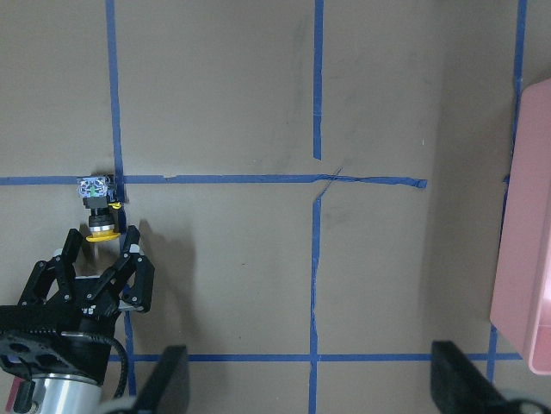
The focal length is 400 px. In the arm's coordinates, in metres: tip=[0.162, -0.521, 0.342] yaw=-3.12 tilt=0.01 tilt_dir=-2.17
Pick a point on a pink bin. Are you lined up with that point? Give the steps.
Pink bin: at (521, 306)
Spot straight below the gripper: (288, 228)
Error right in the image ~ 0.254 m
Error up in the image ~ -0.085 m
Image right, in the arm's axes = (cos(yaw), sin(yaw)) = (cos(-3.12), sin(-3.12)) = (-1.000, -0.022)
Image up, in the arm's axes = (-sin(yaw), cos(yaw)) = (0.022, -1.000)
Move = error right * image right + error up * image up = 0.254 * (-1.000, -0.022) + (-0.085) * (0.022, -1.000) = (-0.256, 0.079) m
Target = tip + move = (0.162, -0.521) + (-0.256, 0.079) = (-0.094, -0.442) m
Distance to move = sqrt((-0.256)**2 + 0.079**2) = 0.268 m
Lined up (within 0.02 m)? 0.268 >= 0.02, so no
